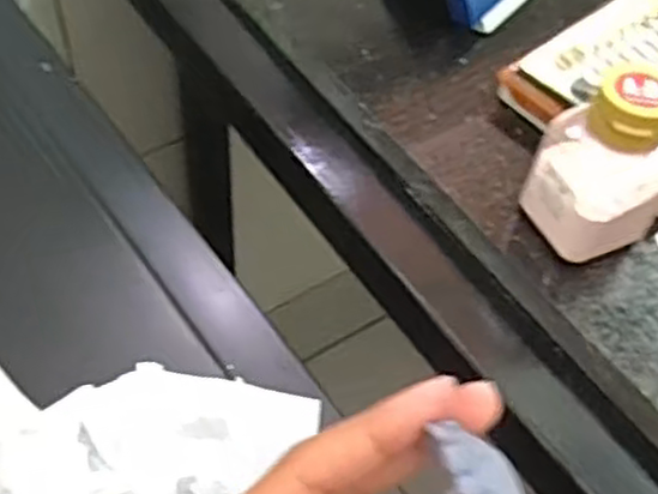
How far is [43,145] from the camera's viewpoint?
46.9 cm

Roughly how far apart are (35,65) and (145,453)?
255 mm

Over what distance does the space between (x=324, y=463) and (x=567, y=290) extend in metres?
0.17

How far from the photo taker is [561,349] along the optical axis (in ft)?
1.15

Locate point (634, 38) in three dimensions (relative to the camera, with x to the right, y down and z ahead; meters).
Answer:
(0.136, -0.091, 0.401)

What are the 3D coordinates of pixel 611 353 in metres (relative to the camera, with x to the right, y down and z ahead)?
(0.107, 0.041, 0.331)

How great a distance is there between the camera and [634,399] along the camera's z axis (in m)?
0.33

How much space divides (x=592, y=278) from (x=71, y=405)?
21.9 centimetres

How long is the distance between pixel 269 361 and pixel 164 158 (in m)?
0.45

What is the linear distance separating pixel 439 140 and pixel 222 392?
0.15m

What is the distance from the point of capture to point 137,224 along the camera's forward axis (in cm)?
43.5

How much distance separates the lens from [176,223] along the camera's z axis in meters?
0.44

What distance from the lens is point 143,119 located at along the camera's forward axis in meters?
0.78

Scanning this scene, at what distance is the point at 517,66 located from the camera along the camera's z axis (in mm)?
396

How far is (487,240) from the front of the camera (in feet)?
1.19

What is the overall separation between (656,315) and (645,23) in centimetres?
14.3

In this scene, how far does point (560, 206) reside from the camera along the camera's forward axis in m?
0.34

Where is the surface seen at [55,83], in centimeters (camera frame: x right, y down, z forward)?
(-15.3, -9.0, 48.7)
